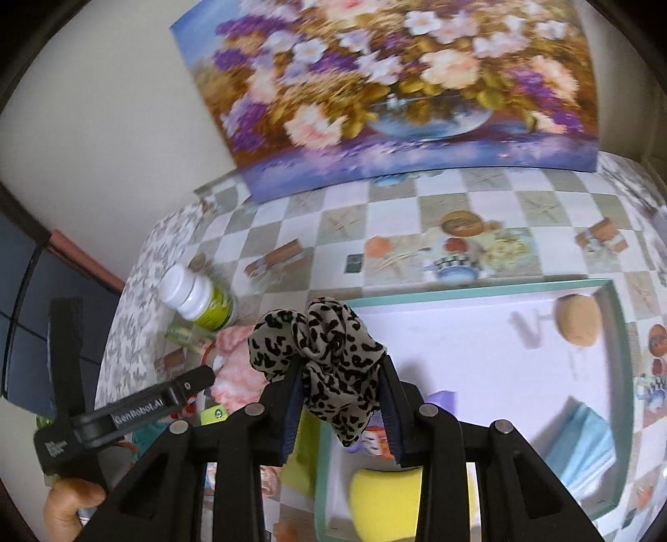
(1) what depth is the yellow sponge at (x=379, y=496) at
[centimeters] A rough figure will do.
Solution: 15
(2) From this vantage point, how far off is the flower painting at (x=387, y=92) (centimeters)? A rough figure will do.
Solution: 24
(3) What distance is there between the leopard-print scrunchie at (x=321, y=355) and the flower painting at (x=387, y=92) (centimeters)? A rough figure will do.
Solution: 31
